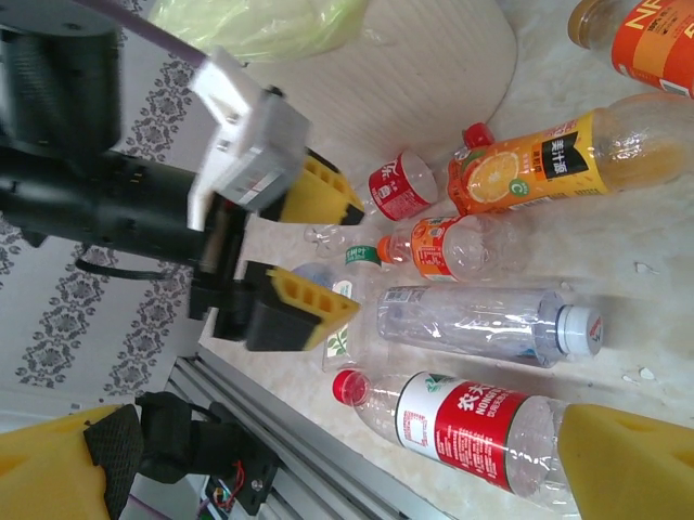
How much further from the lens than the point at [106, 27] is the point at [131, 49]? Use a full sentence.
The depth offset of the point at [131, 49] relative to the point at [106, 27] is 21.2 in.
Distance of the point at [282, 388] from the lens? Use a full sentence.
The range from the camera to the point at [282, 388] is 21.2 in.
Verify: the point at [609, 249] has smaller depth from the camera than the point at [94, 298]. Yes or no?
yes
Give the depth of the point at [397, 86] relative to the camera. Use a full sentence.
Relative to the camera, the point at [397, 86] sits at a depth of 15.2 in.
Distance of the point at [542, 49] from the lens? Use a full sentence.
The point at [542, 49] appears at a camera distance of 16.9 in.
